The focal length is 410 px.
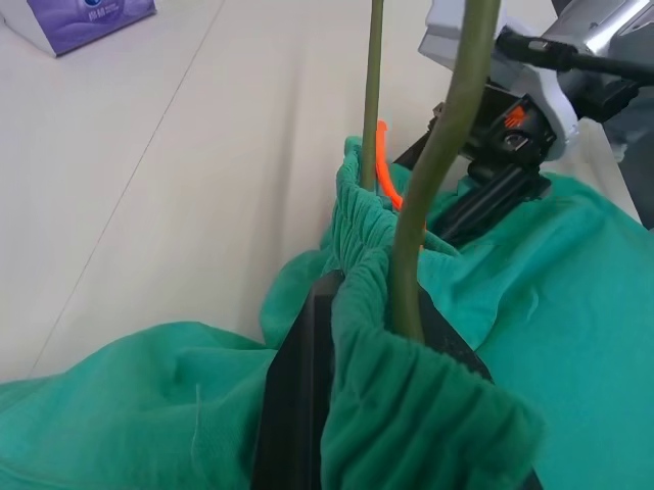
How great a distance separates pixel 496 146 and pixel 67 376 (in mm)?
228

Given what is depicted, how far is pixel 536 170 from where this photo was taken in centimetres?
20.0

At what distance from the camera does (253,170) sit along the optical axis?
0.975ft

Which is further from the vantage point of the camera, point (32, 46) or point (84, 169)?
point (32, 46)

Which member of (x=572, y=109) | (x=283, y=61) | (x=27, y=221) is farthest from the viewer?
(x=283, y=61)

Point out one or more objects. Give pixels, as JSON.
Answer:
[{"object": "olive wire hanger", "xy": [450, 132]}]

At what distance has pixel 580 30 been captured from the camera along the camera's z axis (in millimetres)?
197

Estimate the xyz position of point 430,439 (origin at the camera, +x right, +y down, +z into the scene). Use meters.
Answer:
(0.015, 0.029, 0.060)

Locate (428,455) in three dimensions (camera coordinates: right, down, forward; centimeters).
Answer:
(1.5, 3.1, 6.0)

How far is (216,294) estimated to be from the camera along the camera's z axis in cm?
23.9

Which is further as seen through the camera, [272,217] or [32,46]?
[32,46]

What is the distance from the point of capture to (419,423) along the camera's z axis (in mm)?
61

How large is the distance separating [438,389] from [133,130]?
331 millimetres

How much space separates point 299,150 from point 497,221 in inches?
6.41

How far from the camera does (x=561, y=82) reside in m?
0.199

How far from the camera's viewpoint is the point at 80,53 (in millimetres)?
378

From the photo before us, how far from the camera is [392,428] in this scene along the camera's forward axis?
62 mm
